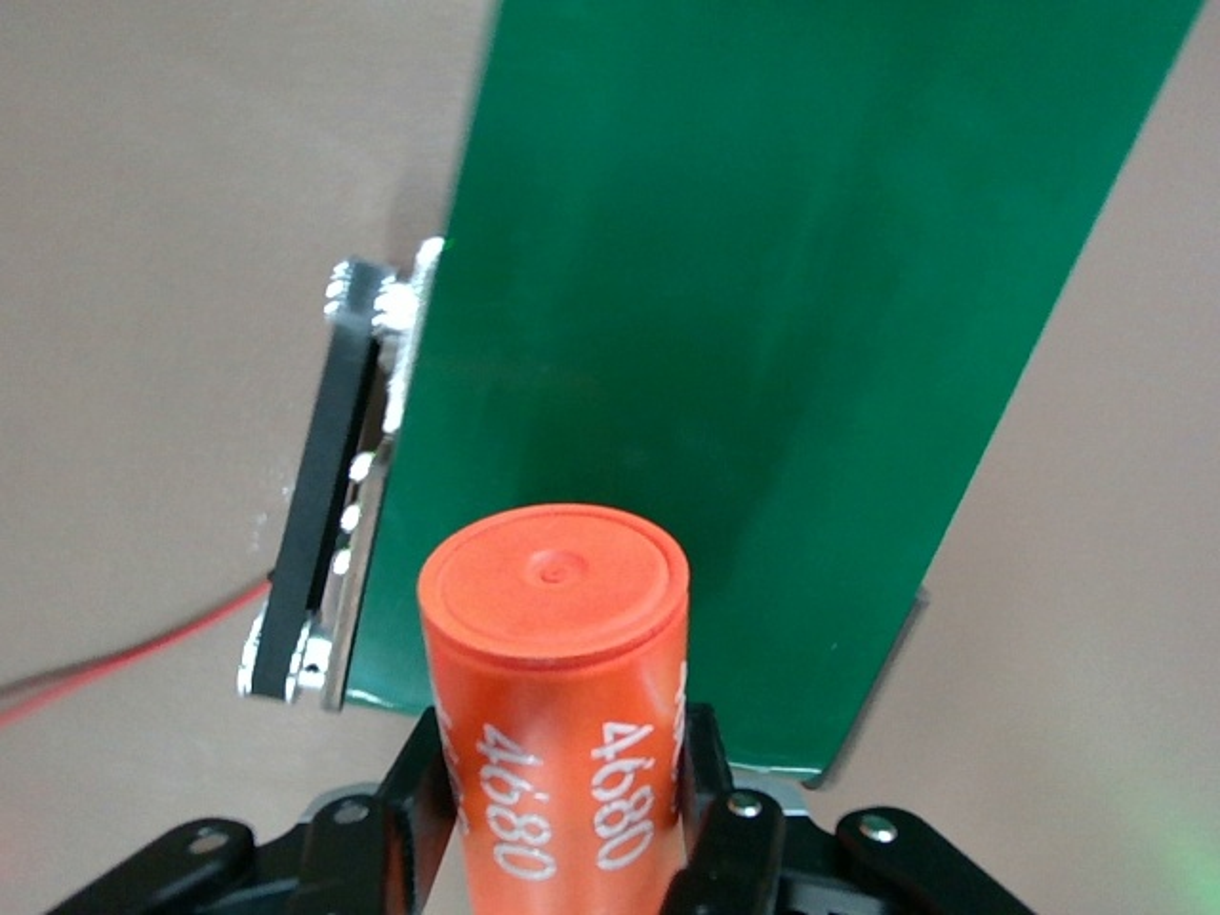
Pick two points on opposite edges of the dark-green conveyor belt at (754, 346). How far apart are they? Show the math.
Actual size: about 14.6 cm
Edge pixels: (436, 277), (1006, 401)
Apparent size = sqrt((1006 - 436)^2 + (401 - 277)^2) = 583 px
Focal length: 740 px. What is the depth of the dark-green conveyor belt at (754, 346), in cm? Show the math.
Depth = focal length * actual size / apparent size = 740 * 14.6 / 583 = 18.5 cm
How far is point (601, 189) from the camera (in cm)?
16.4
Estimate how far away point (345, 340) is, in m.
0.196
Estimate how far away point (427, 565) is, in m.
0.129
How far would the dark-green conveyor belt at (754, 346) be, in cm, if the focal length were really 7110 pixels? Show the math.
Depth = focal length * actual size / apparent size = 7110 * 14.6 / 583 = 178.1 cm
